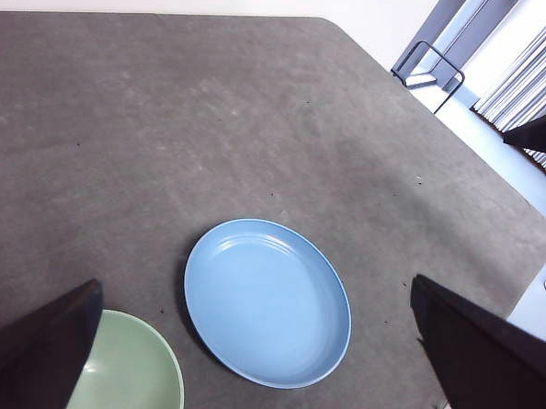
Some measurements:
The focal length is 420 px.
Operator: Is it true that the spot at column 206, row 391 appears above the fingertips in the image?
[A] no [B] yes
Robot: A
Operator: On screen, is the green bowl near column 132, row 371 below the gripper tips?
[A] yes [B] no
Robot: A
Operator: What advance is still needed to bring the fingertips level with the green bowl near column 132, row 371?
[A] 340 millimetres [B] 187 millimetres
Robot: B
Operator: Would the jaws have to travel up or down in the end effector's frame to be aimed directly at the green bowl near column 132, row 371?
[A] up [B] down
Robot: B
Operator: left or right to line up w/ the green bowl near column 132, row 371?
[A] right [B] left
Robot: B
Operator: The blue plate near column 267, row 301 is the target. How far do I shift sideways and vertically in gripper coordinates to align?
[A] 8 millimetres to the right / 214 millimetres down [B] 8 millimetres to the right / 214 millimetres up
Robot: A
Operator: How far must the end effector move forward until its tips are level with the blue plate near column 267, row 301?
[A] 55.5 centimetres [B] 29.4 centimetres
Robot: B
